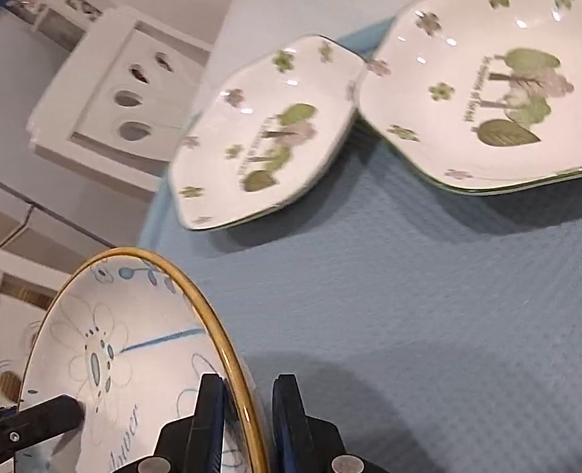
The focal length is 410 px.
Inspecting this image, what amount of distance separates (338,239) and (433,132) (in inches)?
3.44

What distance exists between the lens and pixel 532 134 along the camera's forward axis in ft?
0.634

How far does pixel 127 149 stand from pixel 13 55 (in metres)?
0.675

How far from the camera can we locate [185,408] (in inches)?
5.22

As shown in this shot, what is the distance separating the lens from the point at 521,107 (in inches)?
8.04

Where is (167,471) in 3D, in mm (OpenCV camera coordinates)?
(-24, 47, 70)

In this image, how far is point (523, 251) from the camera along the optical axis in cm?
17.7

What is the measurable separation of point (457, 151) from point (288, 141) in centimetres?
14.5

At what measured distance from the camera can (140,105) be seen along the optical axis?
57.2cm

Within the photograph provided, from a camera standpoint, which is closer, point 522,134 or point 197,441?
point 197,441

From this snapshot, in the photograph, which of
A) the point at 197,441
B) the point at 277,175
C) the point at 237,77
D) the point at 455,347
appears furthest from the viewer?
the point at 237,77

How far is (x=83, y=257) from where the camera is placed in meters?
0.943

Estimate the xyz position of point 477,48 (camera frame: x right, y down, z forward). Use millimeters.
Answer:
(130, -131, 242)

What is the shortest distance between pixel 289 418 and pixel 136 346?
94 millimetres

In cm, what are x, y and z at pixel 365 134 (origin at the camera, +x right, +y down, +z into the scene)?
(5.2, -7.1, 27.8)

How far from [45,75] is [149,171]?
681 millimetres

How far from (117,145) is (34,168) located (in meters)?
0.508

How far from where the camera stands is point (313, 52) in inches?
12.75

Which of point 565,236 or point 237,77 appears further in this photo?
point 237,77

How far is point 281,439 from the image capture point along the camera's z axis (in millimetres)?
90

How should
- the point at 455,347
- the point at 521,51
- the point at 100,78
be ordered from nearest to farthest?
the point at 455,347
the point at 521,51
the point at 100,78

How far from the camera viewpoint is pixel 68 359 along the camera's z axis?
0.185m

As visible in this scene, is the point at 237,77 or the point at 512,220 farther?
the point at 237,77
